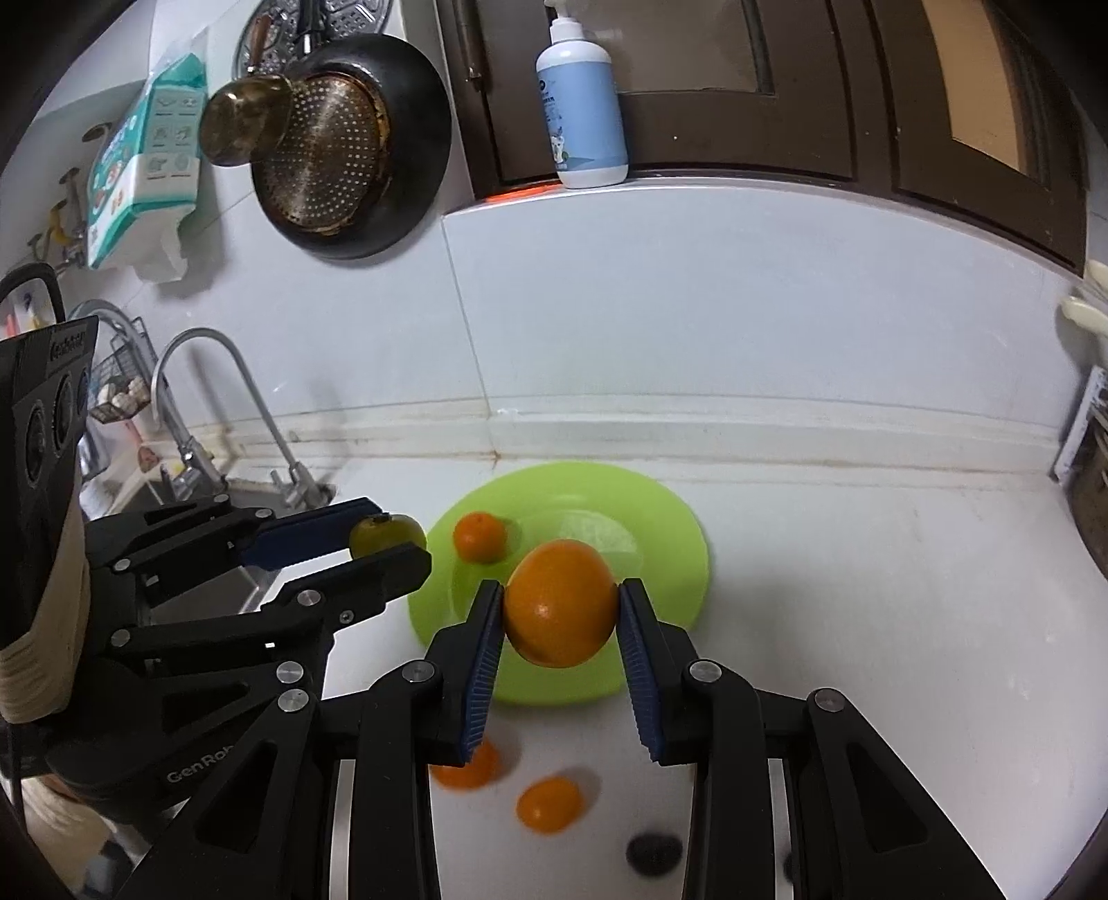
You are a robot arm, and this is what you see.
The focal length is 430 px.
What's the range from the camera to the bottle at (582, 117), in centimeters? 23.1 cm.
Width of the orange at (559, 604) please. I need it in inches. 1.2 in.
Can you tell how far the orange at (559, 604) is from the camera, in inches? 4.0 in.
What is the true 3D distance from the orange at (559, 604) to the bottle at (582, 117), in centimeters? 32.4 cm.
